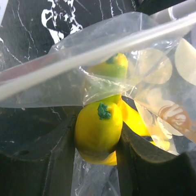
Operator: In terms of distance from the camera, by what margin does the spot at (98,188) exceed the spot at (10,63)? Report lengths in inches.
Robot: about 3.1 inches
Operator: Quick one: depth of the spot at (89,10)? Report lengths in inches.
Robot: about 9.5 inches
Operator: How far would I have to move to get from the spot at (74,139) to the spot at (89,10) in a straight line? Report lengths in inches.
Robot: about 7.6 inches
